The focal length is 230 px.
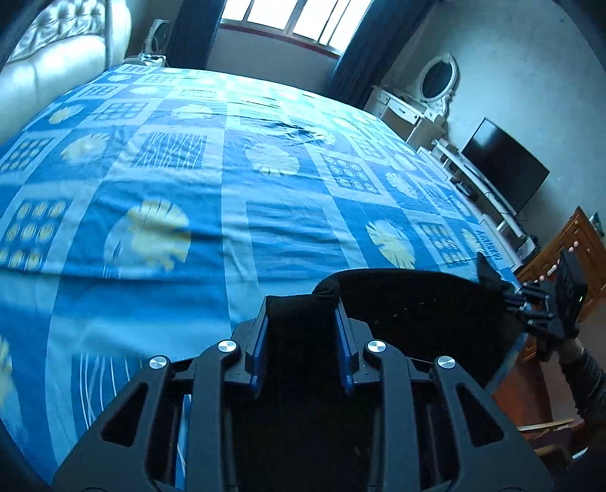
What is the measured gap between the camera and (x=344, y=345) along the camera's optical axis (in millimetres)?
80

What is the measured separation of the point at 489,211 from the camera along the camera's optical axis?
153.9 cm

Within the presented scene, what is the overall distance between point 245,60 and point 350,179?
262.5cm

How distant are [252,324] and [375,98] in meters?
3.267

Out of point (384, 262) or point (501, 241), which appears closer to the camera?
point (384, 262)

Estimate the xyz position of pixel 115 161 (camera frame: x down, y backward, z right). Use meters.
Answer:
(-0.156, -0.313, -0.352)

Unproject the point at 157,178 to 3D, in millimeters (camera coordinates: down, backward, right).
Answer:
(-112, -328, -246)

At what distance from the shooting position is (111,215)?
0.815 ft

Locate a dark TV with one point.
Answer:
(503, 170)

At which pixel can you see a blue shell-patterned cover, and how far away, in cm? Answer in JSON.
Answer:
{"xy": [189, 189], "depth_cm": 34.0}

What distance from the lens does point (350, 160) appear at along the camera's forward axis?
0.670 m

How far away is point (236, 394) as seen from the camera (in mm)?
63

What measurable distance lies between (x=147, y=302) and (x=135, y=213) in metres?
0.144

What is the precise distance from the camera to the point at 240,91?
0.828 m

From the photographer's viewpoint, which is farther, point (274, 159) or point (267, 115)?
point (267, 115)

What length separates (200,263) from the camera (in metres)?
0.266

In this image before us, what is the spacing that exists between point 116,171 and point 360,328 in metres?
0.442

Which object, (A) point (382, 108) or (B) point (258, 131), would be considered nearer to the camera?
(B) point (258, 131)

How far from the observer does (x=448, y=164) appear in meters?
1.822
